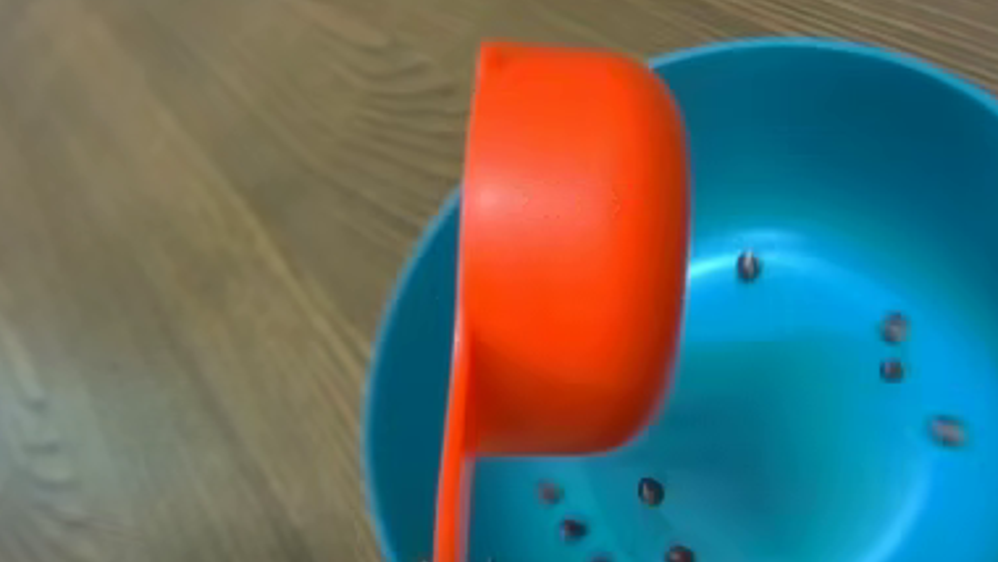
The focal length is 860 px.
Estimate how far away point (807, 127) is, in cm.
22.1
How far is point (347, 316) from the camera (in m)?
0.392
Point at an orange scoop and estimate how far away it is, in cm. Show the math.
Location: (576, 195)
Endpoints: (454, 345), (672, 363)
Apparent size = sqrt((672 - 454)^2 + (363 - 345)^2) = 219 px
Real size: about 2.9 cm
Depth = focal length * real size / apparent size = 860 * 2.9 / 219 = 11.4 cm
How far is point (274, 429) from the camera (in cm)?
38.2
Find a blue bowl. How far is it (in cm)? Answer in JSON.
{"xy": [904, 203], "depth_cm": 21.6}
